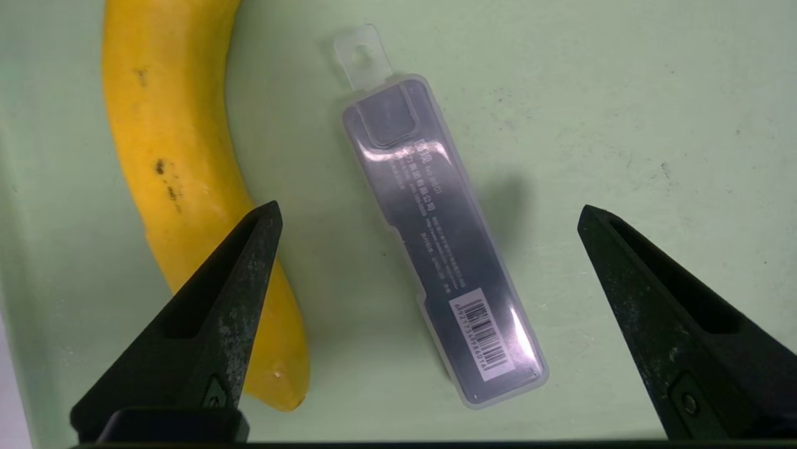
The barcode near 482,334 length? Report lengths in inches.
about 1.3 in
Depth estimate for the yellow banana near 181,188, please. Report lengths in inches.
about 5.0 in
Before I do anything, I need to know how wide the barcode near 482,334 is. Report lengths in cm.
about 1.2 cm
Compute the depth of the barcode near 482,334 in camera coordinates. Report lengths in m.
about 0.150 m
